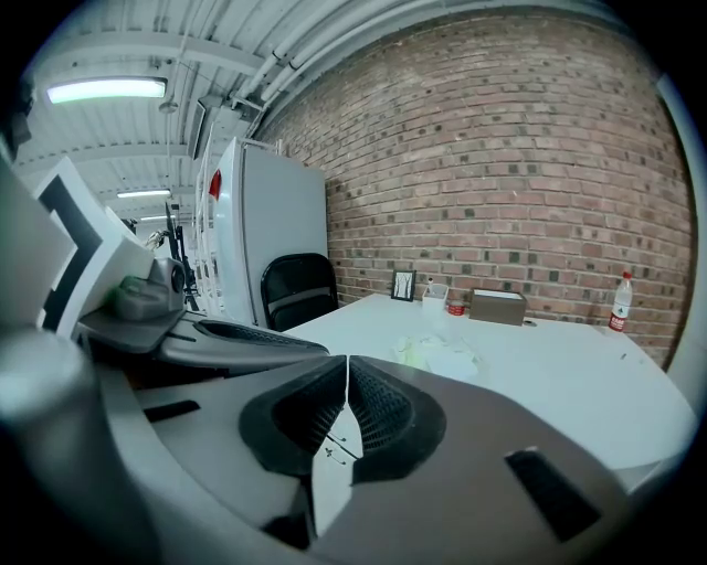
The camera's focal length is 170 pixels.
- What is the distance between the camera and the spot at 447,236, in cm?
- The spot at 447,236 sits 65.0 cm from the camera.
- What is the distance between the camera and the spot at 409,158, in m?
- Along the camera's viewing axis, the spot at 409,158 is 0.675 m out.
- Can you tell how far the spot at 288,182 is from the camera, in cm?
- From the lens, the spot at 288,182 is about 74.4 cm away.
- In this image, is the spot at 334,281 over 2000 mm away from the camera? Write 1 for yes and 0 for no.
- 0
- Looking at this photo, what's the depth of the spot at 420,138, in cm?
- The distance from the camera to the spot at 420,138 is 61.8 cm.
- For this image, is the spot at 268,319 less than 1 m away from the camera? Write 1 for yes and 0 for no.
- 1
